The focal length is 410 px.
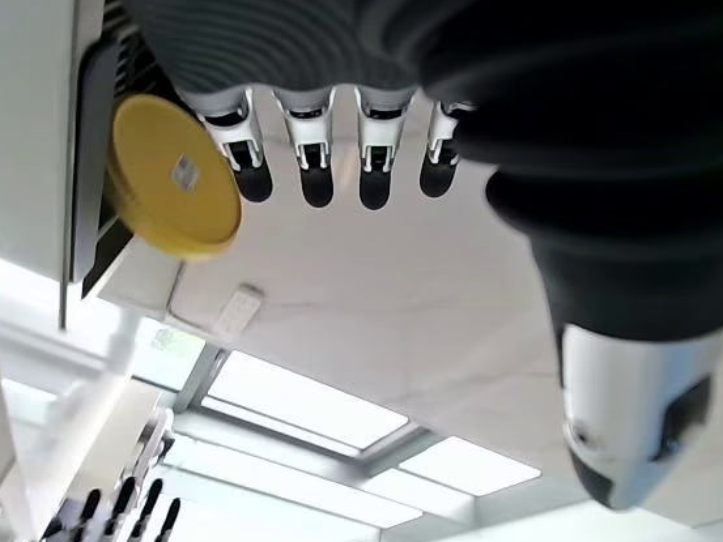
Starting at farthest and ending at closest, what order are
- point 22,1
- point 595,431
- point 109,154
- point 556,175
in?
point 109,154 > point 22,1 > point 595,431 > point 556,175

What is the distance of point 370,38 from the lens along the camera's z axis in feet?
0.244

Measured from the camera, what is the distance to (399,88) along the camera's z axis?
0.300ft

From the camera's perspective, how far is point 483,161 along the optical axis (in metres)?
0.067

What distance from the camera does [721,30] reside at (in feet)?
0.130

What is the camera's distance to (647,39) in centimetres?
4.3

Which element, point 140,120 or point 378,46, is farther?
point 140,120

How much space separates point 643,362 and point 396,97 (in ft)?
0.287

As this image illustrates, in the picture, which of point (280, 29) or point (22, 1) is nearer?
point (280, 29)

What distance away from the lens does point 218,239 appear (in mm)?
470

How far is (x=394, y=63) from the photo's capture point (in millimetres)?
80

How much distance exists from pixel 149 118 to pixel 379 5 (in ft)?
1.467

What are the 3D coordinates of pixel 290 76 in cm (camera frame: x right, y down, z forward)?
(-1.5, -4.3, 9.1)

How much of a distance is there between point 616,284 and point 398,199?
72.5 centimetres

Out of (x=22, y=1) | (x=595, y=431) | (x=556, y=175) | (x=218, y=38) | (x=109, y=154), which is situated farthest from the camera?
(x=109, y=154)

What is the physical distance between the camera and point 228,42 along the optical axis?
83 millimetres

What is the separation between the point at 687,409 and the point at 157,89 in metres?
0.532

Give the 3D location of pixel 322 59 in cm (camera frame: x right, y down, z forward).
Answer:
(-0.8, -4.3, 8.4)

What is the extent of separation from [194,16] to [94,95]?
7.76 inches

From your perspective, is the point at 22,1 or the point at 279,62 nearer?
the point at 279,62

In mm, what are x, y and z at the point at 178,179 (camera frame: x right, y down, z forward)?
(-196, -98, 444)

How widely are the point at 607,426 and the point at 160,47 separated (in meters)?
0.141

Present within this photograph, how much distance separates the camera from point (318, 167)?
0.550 feet
